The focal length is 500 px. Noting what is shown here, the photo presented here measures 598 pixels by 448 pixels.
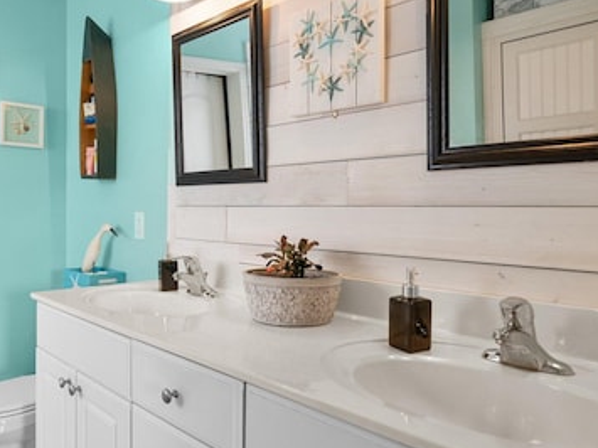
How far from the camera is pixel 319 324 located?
1252 millimetres

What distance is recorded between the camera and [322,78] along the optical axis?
143 cm

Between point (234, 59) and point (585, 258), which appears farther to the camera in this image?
point (234, 59)

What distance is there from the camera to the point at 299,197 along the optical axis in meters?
1.51

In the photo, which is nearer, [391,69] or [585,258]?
[585,258]

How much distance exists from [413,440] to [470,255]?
1.98 feet

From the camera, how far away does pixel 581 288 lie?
1069 millimetres

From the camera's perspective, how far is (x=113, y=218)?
7.28 feet

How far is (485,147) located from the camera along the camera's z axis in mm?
1150

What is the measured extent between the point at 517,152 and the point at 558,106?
0.11m

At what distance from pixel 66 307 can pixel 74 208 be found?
1263 mm

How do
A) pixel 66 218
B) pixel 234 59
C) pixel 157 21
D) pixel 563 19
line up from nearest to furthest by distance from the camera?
pixel 563 19 < pixel 234 59 < pixel 157 21 < pixel 66 218

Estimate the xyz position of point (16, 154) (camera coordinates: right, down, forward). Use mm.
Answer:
(-1471, -365, 2370)

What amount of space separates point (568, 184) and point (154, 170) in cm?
147

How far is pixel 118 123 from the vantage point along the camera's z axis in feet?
7.20

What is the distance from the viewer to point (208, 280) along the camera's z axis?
1.76 meters

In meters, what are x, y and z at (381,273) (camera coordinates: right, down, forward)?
(0.20, 0.13, 1.34)

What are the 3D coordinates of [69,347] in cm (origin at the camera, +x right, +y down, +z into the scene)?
(-70, 38, 143)

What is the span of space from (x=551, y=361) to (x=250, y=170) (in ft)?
3.21

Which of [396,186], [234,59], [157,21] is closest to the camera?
[396,186]

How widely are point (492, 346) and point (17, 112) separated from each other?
2363 mm

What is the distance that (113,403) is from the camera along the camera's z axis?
1236 mm

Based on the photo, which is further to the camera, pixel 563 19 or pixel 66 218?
pixel 66 218
